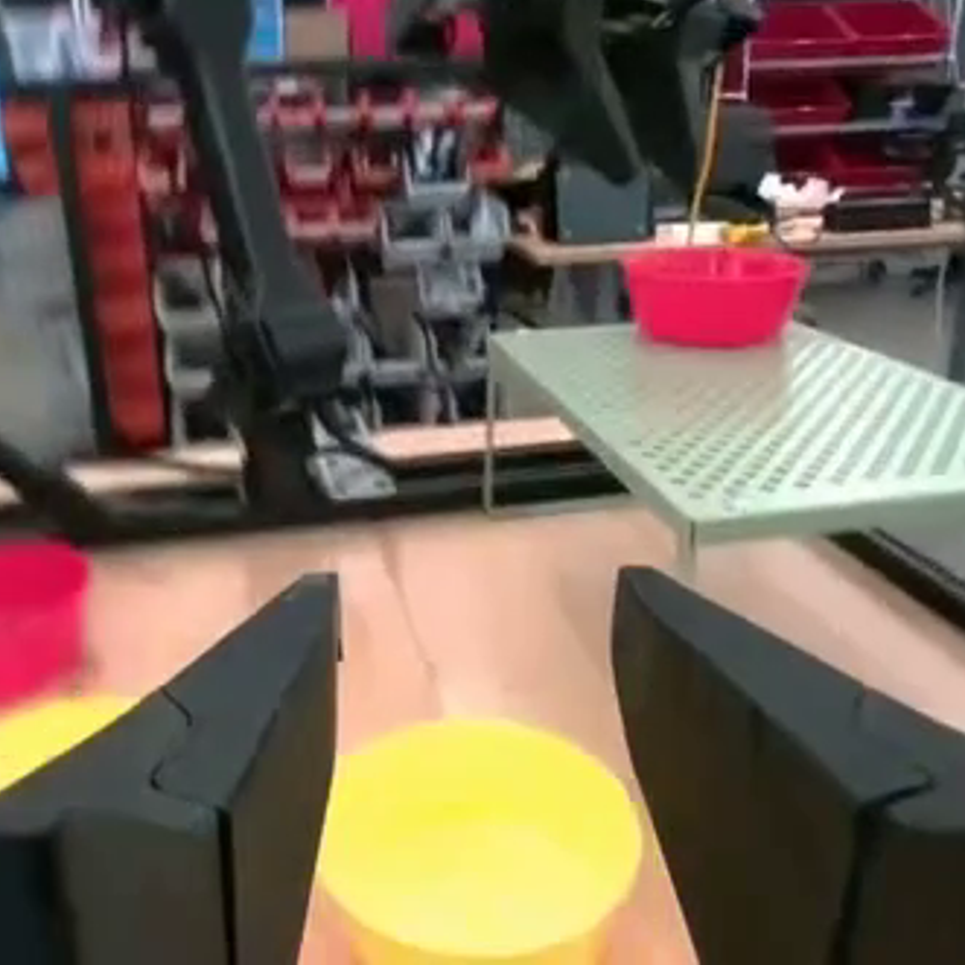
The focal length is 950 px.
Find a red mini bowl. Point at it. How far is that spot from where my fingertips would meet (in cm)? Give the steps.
Where the fingertips would meet: at (468, 605), depth ≈ 10.9 cm
Red mini bowl: at (709, 290), depth ≈ 59.0 cm
Ahead = object depth - fingertip depth = 59.0 - 10.9 = 48.1 cm
Right of the fingertips ≈ 19.8 cm
Down from the fingertips ≈ -11.6 cm
Total distance = sqrt(ahead^2 + right^2 + down^2) = sqrt(48.1^2 + 19.8^2 + (-11.6)^2) = 53.3 cm
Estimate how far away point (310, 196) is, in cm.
220.9
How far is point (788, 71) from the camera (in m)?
4.21
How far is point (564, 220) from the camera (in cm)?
232.5
